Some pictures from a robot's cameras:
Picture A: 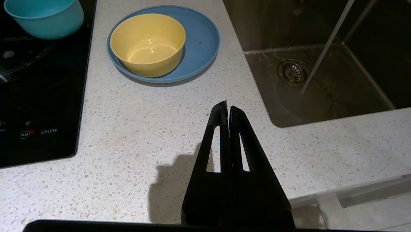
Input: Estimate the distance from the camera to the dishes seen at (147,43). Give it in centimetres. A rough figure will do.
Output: It's about 38 cm away.
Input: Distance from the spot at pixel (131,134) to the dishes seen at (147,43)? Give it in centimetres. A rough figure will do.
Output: It's about 18 cm.
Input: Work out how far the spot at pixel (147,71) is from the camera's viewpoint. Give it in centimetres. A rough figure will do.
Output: It's roughly 32 cm from the lens.
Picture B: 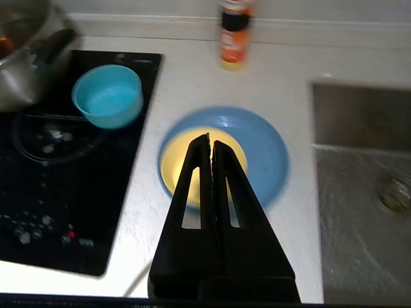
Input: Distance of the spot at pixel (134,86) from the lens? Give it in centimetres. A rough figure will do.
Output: Maybe 47 cm.
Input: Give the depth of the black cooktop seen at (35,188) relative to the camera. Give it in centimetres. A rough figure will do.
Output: It's 42 cm away.
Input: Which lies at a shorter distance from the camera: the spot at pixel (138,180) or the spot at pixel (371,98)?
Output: The spot at pixel (138,180), it seems.
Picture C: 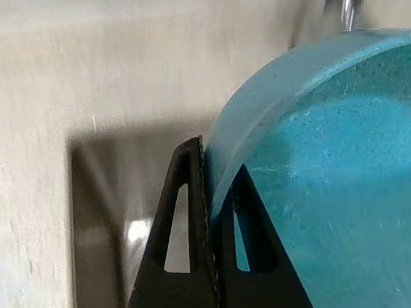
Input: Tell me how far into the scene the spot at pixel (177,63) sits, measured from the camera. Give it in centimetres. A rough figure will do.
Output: About 41 cm from the camera.
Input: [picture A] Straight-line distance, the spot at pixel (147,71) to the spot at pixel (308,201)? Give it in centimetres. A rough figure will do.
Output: Roughly 30 cm.
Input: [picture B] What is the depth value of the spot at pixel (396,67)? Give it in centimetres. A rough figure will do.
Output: 55 cm, roughly.
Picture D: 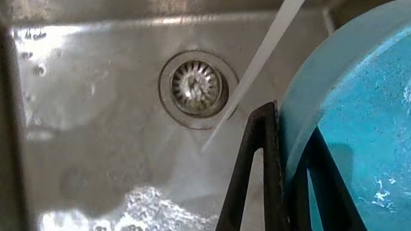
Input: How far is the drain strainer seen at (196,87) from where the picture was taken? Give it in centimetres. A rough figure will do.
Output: That's 54 cm.
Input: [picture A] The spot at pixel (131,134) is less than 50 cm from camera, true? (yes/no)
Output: Yes
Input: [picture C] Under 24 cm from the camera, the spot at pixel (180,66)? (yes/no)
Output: No
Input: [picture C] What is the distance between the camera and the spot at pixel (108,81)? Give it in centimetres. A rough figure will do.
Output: It's 38 cm away.
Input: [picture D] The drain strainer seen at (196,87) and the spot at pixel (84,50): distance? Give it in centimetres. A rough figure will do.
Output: Looks like 15 cm.
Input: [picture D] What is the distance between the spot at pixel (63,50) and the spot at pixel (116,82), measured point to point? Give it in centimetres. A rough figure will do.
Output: The distance is about 7 cm.
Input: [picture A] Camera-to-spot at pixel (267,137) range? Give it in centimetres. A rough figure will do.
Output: About 30 cm from the camera.
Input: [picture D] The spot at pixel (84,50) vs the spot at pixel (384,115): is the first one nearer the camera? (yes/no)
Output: No
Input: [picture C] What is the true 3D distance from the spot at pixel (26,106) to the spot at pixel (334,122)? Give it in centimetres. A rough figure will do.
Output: About 29 cm apart.
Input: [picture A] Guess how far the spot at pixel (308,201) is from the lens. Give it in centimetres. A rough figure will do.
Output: Depth: 29 cm.
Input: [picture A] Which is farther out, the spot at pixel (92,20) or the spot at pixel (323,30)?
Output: The spot at pixel (323,30) is further away.
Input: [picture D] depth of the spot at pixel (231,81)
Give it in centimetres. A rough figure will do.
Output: Roughly 56 cm.
